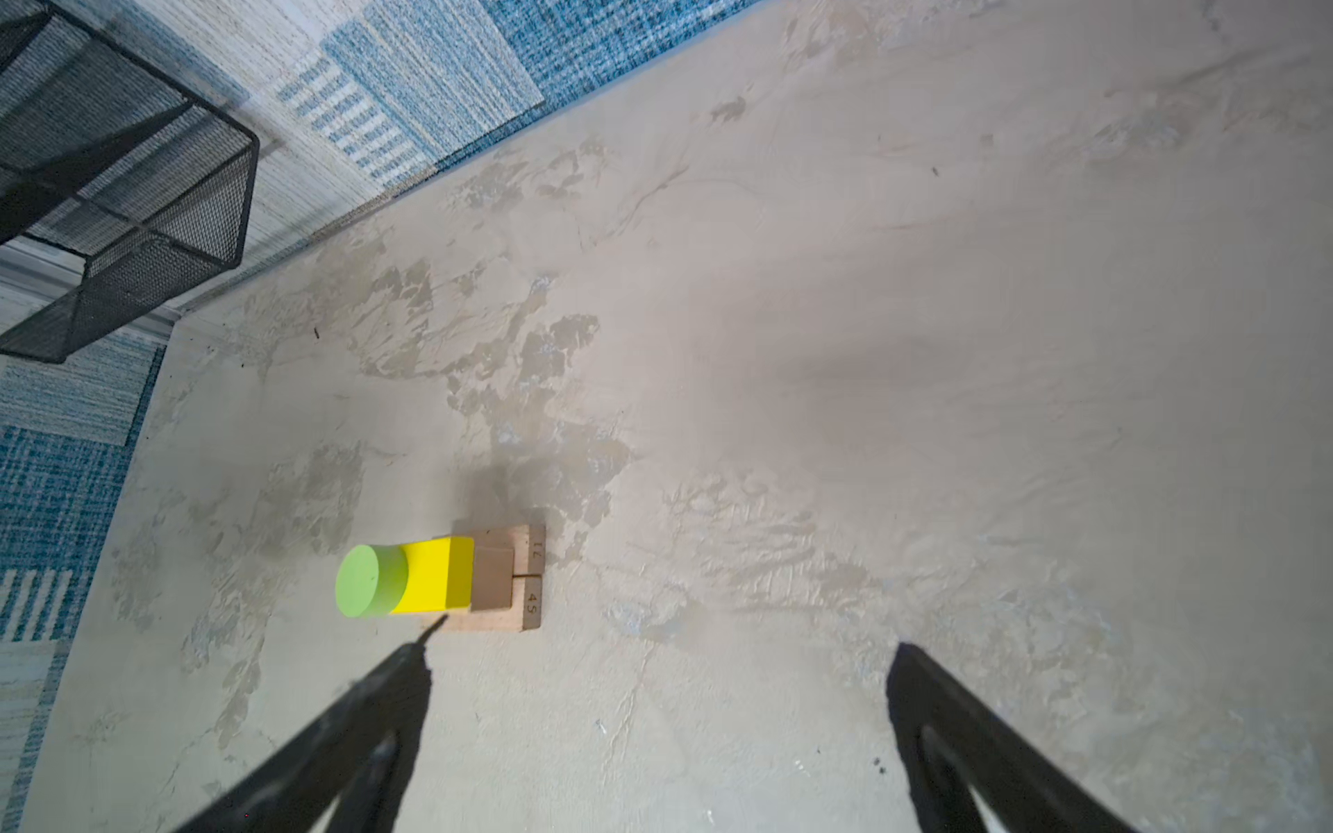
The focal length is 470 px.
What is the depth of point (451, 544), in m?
0.219
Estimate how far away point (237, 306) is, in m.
0.532
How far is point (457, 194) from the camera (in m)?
0.402
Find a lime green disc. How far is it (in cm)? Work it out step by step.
Position in the image: (372, 574)
Opposite edges: (336, 581), (407, 581)
Span in the image = 407 - 336 = 71 px
Real span: about 3.4 cm
Distance = focal length * real span / span in the image = 470 * 3.4 / 71 = 22.5 cm
